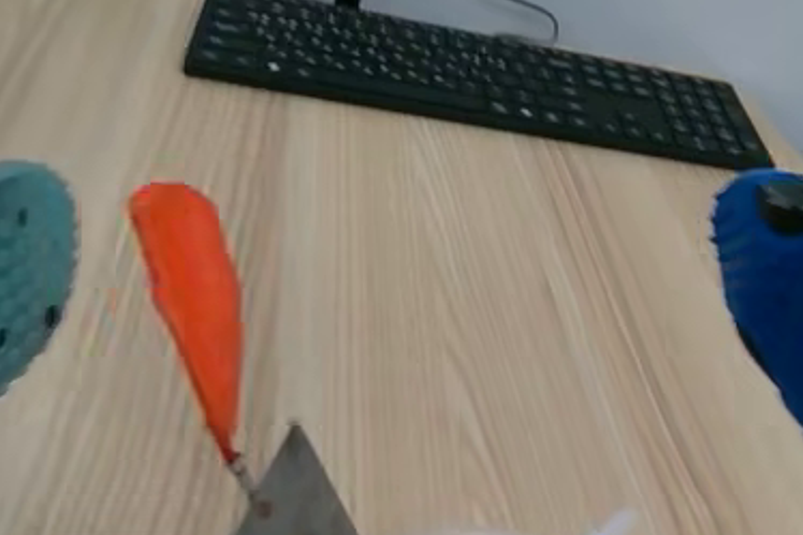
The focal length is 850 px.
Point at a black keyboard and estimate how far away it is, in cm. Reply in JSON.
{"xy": [460, 78], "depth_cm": 59.2}
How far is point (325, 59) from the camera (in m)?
0.567
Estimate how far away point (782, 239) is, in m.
0.100
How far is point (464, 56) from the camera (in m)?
0.619
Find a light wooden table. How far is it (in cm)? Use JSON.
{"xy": [482, 312], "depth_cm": 41.5}
